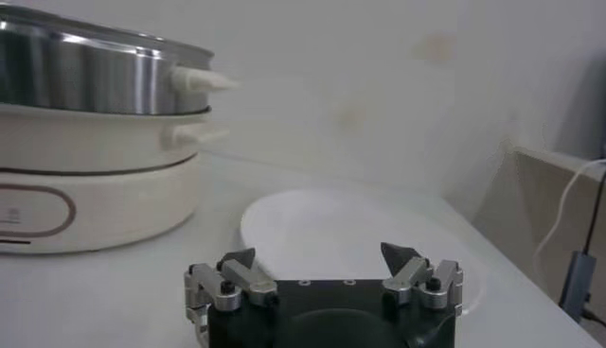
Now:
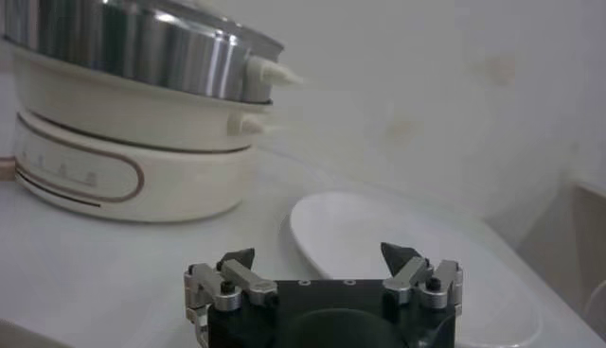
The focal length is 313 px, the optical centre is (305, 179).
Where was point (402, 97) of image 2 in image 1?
[349, 89]
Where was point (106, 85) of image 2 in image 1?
[17, 115]
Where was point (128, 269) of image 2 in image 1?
[70, 303]
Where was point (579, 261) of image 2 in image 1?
[525, 224]
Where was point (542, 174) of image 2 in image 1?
[485, 148]
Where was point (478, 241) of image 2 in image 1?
[433, 220]
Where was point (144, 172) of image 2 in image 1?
[74, 200]
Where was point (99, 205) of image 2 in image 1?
[30, 242]
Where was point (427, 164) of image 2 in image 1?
[380, 150]
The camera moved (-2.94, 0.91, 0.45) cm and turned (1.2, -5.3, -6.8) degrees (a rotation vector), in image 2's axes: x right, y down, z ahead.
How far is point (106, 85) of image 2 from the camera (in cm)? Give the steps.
In image 1: (17, 115)
Lens distortion: small
With the camera's turn undone = (17, 115) rotated by (-1.2, 5.3, 6.8) degrees = (76, 97)
Parallax in x = 76 - 106 = -30 px
Pixels from centre = 76 - 305 = -229 px
Depth = (focal length * move right - pixels from centre * move ahead) / parallax = (313 * (-2.94) - (-229) * 0.45) / (-30) = (-920.22 - (-103.05)) / (-30) = -817.17 / (-30) = 27.2 cm
